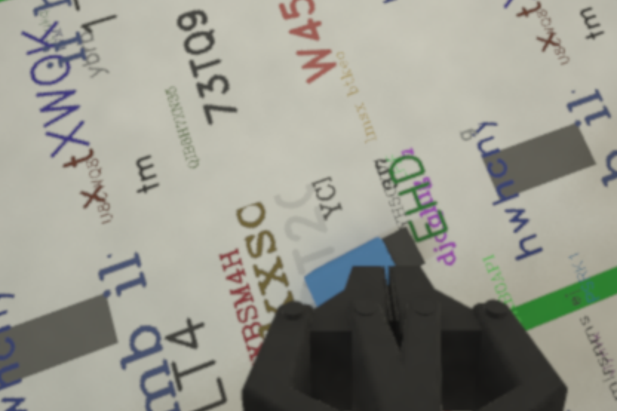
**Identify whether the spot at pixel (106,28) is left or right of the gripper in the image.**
Left

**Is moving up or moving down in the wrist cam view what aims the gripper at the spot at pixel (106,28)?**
Up

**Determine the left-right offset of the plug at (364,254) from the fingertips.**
Left by 0.2 centimetres

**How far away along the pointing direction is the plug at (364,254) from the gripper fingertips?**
8.5 centimetres

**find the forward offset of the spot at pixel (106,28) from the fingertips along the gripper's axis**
15.5 centimetres

